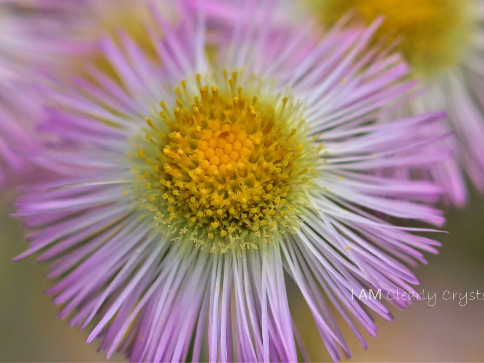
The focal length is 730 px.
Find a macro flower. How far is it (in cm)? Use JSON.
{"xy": [231, 190], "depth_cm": 3.2}
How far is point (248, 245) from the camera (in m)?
0.033
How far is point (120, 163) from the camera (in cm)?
3.5
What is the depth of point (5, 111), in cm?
4.1
